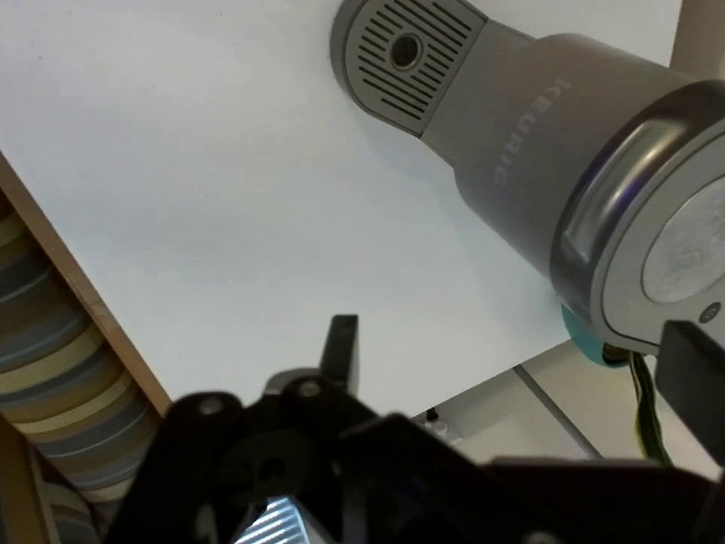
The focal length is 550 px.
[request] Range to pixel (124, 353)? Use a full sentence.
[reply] The depth of pixel (124, 353) is 565 mm.
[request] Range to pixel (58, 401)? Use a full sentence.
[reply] The depth of pixel (58, 401) is 591 mm.
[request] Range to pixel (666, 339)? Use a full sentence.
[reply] The depth of pixel (666, 339) is 150 mm.
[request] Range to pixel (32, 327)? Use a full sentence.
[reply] The depth of pixel (32, 327) is 539 mm.
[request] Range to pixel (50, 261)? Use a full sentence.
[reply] The depth of pixel (50, 261) is 530 mm.
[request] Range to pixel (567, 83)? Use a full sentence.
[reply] The depth of pixel (567, 83) is 235 mm.
